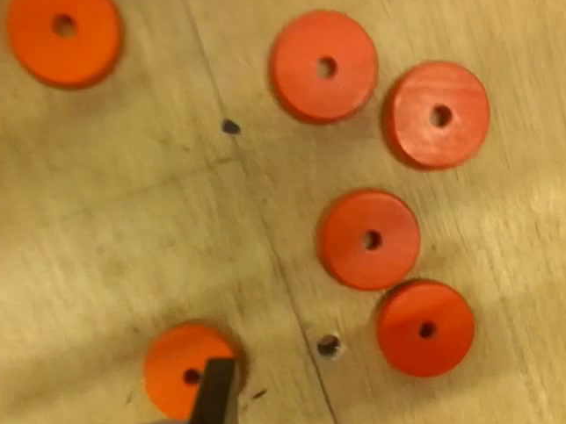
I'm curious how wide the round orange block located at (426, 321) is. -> It's about 3.7 centimetres across.
